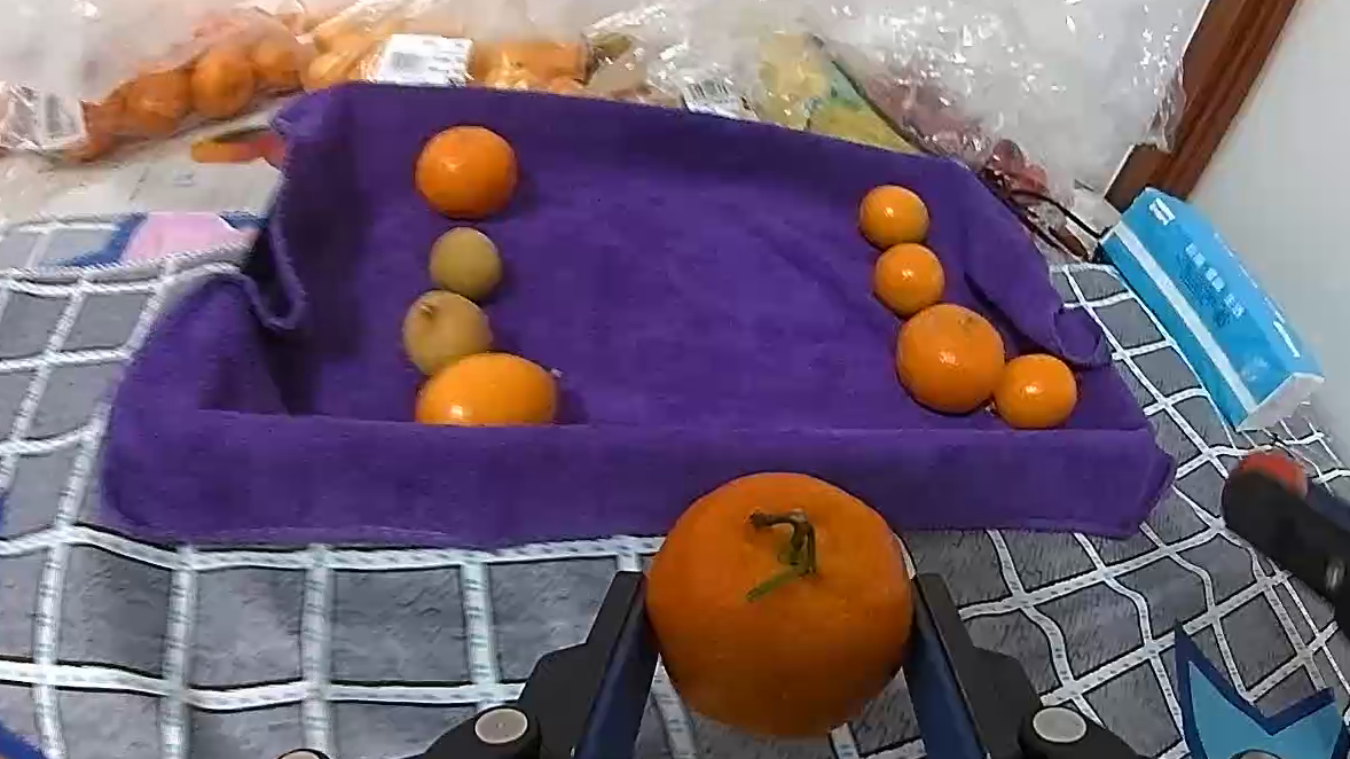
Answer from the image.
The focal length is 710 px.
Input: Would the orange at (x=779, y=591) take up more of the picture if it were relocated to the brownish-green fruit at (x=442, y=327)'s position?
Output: No
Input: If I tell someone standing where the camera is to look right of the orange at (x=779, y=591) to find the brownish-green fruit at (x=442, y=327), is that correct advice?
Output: No
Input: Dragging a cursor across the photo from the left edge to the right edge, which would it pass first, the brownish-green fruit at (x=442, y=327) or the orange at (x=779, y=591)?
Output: The brownish-green fruit
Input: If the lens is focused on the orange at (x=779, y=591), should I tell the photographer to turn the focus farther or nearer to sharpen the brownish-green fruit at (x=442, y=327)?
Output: Farther
